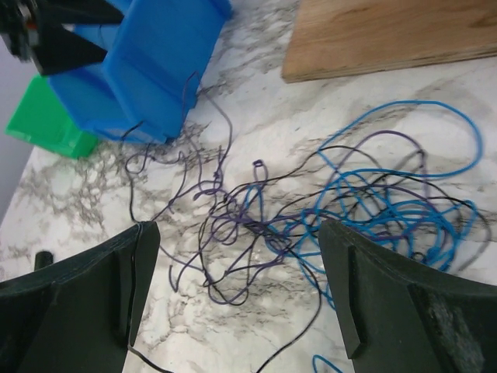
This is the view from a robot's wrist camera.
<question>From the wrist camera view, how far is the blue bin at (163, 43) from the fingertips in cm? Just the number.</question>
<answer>26.7</answer>
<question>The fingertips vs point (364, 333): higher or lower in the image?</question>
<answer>Higher.</answer>
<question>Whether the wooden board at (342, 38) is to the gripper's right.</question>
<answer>Yep.</answer>
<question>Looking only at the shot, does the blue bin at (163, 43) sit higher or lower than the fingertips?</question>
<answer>Higher.</answer>
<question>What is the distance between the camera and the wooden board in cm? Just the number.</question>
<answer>26.8</answer>
